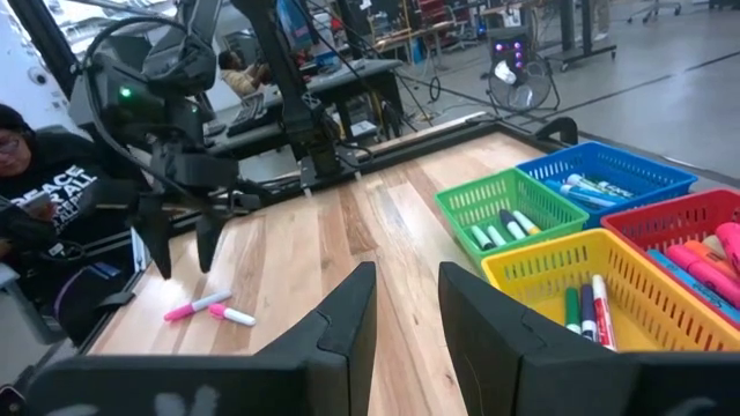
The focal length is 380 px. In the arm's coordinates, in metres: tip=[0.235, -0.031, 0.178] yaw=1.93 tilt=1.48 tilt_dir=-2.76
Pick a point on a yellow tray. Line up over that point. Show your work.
Yellow tray: pixel (664, 321)
Where the gripper would land: below the image
Gap right in the image ≈ 0.168 m
Gap up in the image ≈ 0.113 m
Image right, in the arm's axes = (cos(yaw), sin(yaw)) = (cos(1.93), sin(1.93)) = (-0.352, 0.936)
Image up, in the arm's axes = (-sin(yaw), cos(yaw)) = (-0.936, -0.352)
Move = gap right * image right + gap up * image up = 0.168 * (-0.352, 0.936) + 0.113 * (-0.936, -0.352) = (-0.165, 0.117) m
Goal = tip + move = (0.235, -0.031) + (-0.165, 0.117) = (0.070, 0.086) m
Distance to move = sqrt((-0.165)^2 + 0.117^2) = 0.202 m
Lined up before the move (within 0.02 m)? 0.202 >= 0.02, so no
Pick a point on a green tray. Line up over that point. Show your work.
Green tray: pixel (471, 202)
Where the gripper would land: below the image
Gap right in the image ≈ 0.085 m
Gap up in the image ≈ 0.346 m
Image right, in the arm's axes = (cos(yaw), sin(yaw)) = (cos(1.93), sin(1.93)) = (-0.352, 0.936)
Image up, in the arm's axes = (-sin(yaw), cos(yaw)) = (-0.936, -0.352)
Move = gap right * image right + gap up * image up = 0.085 * (-0.352, 0.936) + 0.346 * (-0.936, -0.352) = (-0.354, -0.042) m
Goal = tip + move = (0.235, -0.031) + (-0.354, -0.042) = (-0.119, -0.073) m
Distance to move = sqrt((-0.354)^2 + (-0.042)^2) = 0.356 m
Lined up before the move (within 0.02 m)? 0.356 >= 0.02, so no
